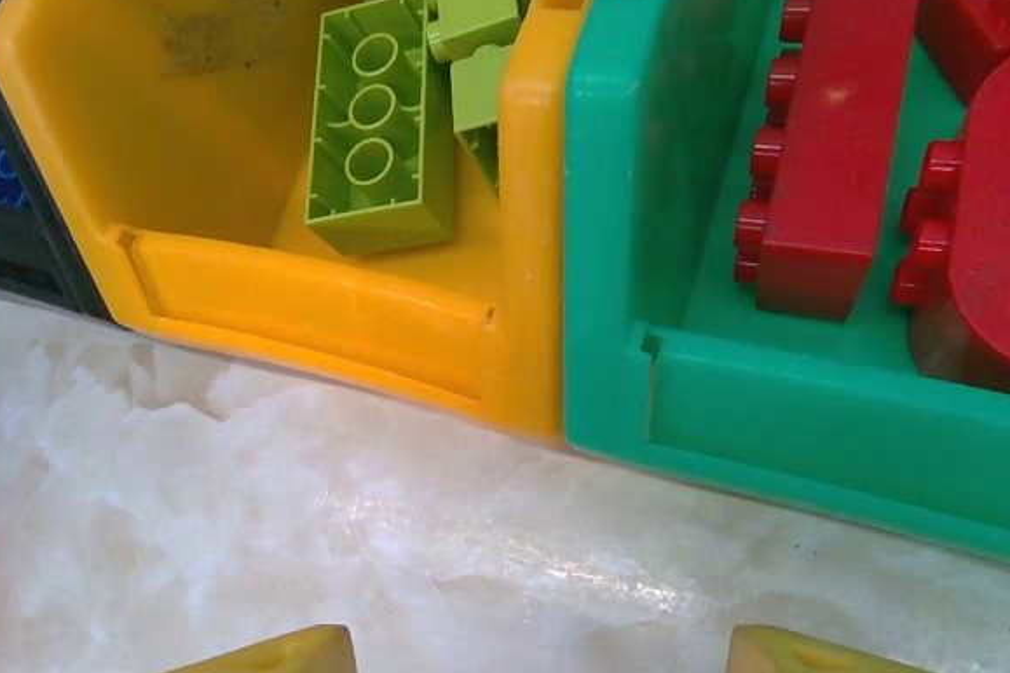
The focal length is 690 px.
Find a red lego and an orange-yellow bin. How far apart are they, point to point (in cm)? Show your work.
Red lego: pixel (810, 218), depth ≈ 12.2 cm
Orange-yellow bin: pixel (159, 89), depth ≈ 15.7 cm
Gap across the image ≈ 14.1 cm
Depth gap = 15.7 − 12.2 = 3.5 cm
Distance = √(gap across the image² + depth gap²) = √(14.1² + 3.5²) = 14.5 cm
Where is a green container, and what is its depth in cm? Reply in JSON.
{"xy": [813, 415], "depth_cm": 10.7}
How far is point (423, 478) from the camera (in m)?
0.17
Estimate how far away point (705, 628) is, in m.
0.14
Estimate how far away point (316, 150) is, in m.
0.17
